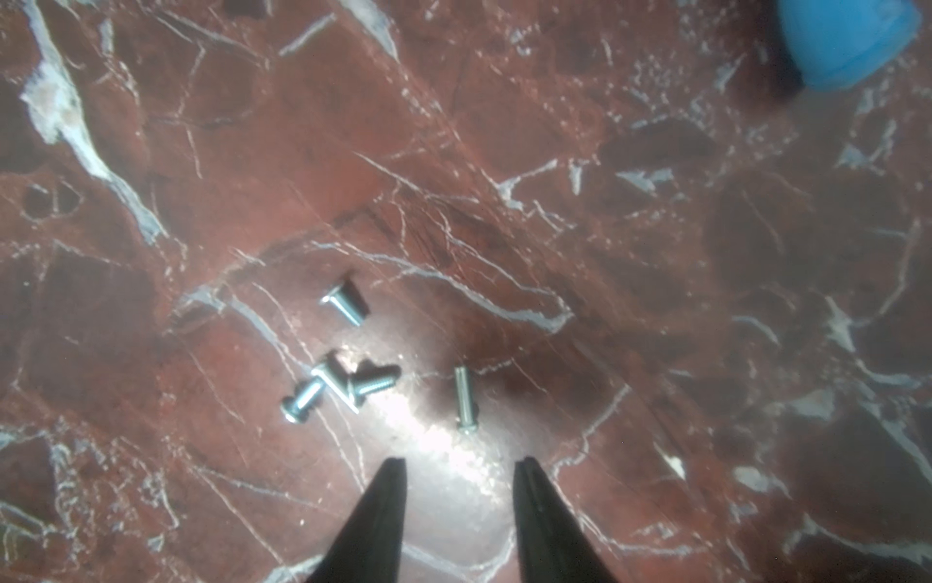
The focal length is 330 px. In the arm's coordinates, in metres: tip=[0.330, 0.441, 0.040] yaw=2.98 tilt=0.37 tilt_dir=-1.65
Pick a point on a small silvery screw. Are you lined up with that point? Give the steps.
Small silvery screw: pixel (461, 373)
Spot straight below the gripper: (463, 428)
Gap right in the image ≈ -0.001 m
Gap up in the image ≈ 0.019 m
Image right, in the arm's axes = (cos(yaw), sin(yaw)) = (cos(2.98), sin(2.98)) = (-0.987, 0.161)
Image up, in the arm's axes = (-sin(yaw), cos(yaw)) = (-0.161, -0.987)
Move = gap right × image right + gap up × image up = -0.001 × (-0.987, 0.161) + 0.019 × (-0.161, -0.987) = (-0.002, -0.019) m
New position = tip + move = (0.330, 0.441) + (-0.002, -0.019) = (0.328, 0.422) m
Length of the move = √((-0.002)² + (-0.019)²) = 0.019 m
Lined up (within 0.02 m)? 0.019 < 0.02, so yes
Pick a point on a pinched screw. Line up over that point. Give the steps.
Pinched screw: pixel (344, 300)
Spot straight below the gripper: (463, 428)
Gap right in the image ≈ -0.042 m
Gap up in the image ≈ 0.044 m
Image right, in the arm's axes = (cos(yaw), sin(yaw)) = (cos(2.98), sin(2.98)) = (-0.987, 0.161)
Image up, in the arm's axes = (-sin(yaw), cos(yaw)) = (-0.161, -0.987)
Move = gap right × image right + gap up × image up = -0.042 × (-0.987, 0.161) + 0.044 × (-0.161, -0.987) = (0.034, -0.050) m
New position = tip + move = (0.330, 0.441) + (0.034, -0.050) = (0.364, 0.391) m
Length of the move = √(0.034² + (-0.050)²) = 0.060 m
Lined up already (within 0.02 m)? 0.060 ≥ 0.02, so no
